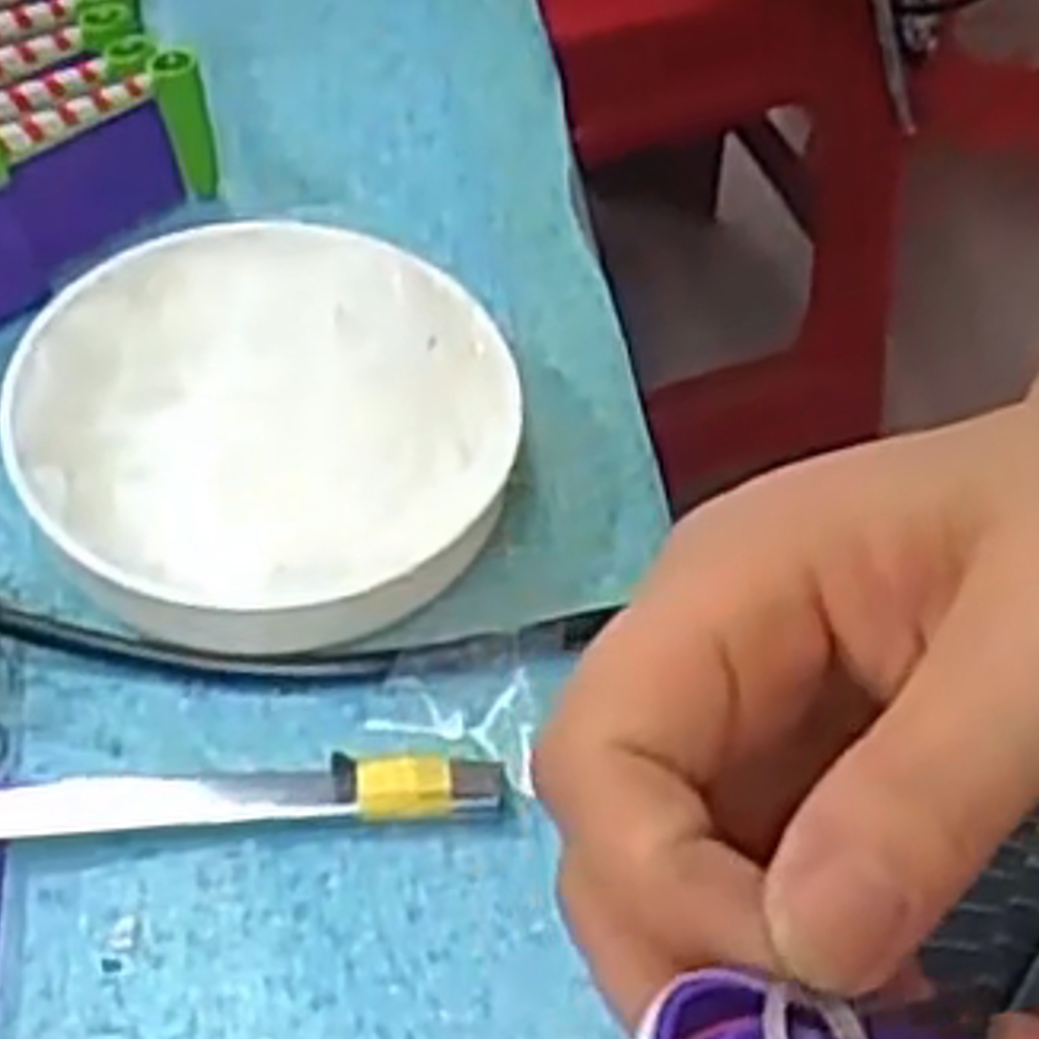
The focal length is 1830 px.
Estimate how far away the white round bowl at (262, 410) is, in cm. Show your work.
Opposite edges: (0, 429), (525, 429)
True size ≈ 11.4 cm
Size in the image = 525 − 0 = 525 px
Depth = focal length × true size / size in the image = 1830 × 11.4 / 525 = 39.7 cm
